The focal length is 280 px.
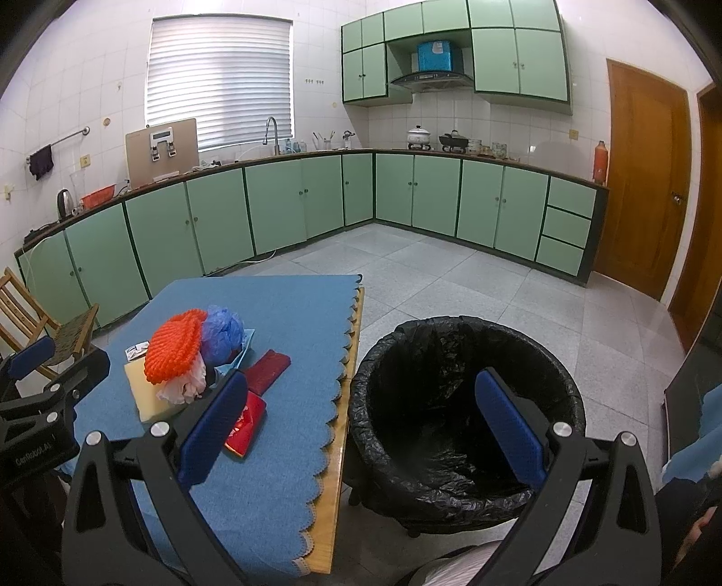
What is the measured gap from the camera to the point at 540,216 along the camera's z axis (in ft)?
5.428

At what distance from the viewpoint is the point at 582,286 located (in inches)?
62.61

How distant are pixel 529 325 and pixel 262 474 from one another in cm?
142.6

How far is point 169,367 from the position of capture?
261 millimetres

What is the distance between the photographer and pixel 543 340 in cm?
116.7

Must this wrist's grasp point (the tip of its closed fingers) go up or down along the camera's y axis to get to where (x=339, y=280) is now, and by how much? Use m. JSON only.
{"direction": "up", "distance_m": 0.071}

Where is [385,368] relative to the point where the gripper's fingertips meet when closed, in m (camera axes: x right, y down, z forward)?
(0.031, 0.071, 0.269)

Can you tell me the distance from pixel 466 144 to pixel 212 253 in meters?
2.208

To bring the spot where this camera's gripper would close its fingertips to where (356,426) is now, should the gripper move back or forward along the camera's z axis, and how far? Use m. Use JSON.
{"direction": "forward", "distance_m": 0.166}

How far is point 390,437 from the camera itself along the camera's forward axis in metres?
0.437

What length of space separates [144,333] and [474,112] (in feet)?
9.339

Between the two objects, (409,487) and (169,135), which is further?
(169,135)

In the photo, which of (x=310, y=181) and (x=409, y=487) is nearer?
(x=409, y=487)

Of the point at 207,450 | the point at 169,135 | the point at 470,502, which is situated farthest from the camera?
the point at 169,135

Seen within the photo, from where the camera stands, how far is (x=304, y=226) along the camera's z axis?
2.215 metres

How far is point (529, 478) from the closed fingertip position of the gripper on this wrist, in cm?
8.8

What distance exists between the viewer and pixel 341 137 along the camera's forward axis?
268.8cm

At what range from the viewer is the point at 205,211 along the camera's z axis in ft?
5.151

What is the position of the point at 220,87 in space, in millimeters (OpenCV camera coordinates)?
(-1203, -1751, 1601)

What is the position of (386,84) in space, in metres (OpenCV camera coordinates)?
(0.223, -2.034, 2.103)

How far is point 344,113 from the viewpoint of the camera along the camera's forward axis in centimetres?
261.6

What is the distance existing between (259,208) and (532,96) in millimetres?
2229

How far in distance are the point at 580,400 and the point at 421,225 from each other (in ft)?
7.654

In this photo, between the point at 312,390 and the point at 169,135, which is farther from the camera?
the point at 169,135

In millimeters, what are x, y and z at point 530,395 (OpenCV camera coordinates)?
(281, 168, 384)

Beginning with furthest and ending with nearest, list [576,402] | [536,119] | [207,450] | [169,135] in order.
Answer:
1. [536,119]
2. [169,135]
3. [576,402]
4. [207,450]

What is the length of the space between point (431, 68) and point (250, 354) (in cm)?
268.6
